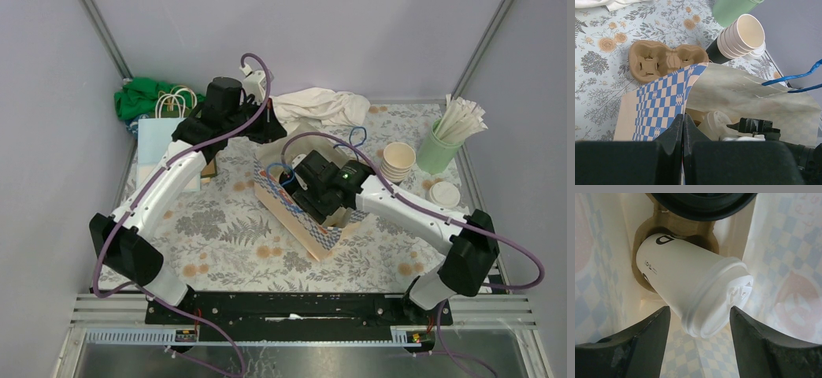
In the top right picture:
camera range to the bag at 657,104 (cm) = 18.3
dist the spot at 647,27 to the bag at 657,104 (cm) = 36.6
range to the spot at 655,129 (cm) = 16.9
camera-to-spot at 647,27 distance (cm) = 47.1
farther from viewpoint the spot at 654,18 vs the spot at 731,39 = spot at 654,18
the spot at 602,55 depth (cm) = 39.7
